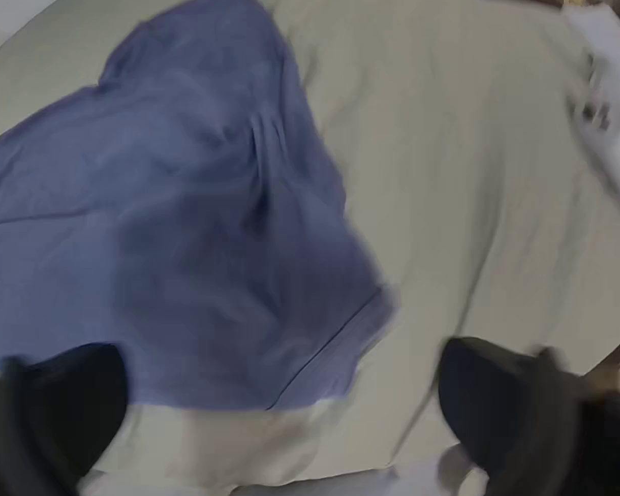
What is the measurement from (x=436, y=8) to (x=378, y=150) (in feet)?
0.783

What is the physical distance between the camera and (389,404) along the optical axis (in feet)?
0.520

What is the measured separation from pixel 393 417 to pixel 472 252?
116mm

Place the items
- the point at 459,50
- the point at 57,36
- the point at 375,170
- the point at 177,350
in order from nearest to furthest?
the point at 177,350 → the point at 375,170 → the point at 459,50 → the point at 57,36

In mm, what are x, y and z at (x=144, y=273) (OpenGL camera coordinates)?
(-118, -21, -186)

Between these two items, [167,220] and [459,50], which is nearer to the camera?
[167,220]

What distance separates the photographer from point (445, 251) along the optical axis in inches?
7.05

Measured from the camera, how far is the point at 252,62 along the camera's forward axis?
8.77 inches

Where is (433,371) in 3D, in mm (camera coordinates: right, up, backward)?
(77, -78, -161)

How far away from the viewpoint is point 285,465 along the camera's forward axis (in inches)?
5.91

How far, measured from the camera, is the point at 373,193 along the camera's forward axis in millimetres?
192

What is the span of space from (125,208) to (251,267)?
0.386 feet

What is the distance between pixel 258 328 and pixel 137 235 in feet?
0.379

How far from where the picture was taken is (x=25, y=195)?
0.694 feet

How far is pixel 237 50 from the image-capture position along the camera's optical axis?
22.8 cm

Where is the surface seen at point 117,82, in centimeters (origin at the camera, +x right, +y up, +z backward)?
(-21.2, 17.9, -23.4)

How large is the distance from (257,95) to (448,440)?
289mm

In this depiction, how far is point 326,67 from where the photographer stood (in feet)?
0.731

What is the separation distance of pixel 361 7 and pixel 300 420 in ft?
1.270

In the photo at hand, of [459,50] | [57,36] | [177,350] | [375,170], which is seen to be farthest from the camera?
[57,36]

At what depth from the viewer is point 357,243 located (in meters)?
0.184

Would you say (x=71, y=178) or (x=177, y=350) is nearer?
(x=177, y=350)
